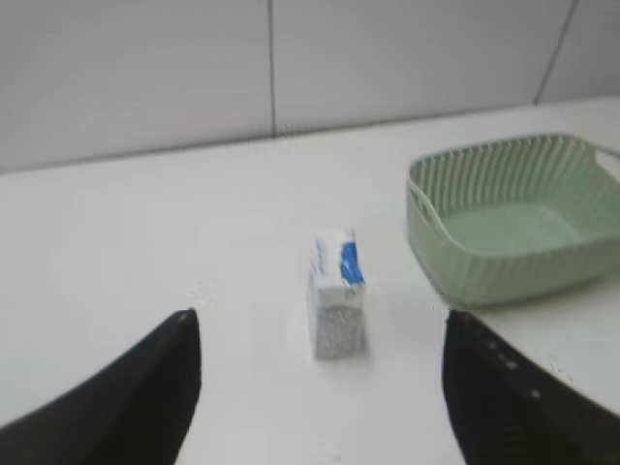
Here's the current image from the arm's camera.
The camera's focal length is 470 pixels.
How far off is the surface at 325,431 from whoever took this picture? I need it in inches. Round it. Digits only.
15
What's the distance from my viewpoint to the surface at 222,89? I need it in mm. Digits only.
628
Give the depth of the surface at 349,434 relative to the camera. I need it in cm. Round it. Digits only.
38
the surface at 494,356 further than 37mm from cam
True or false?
true
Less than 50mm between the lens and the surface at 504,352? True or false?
false
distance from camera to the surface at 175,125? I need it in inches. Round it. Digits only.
26
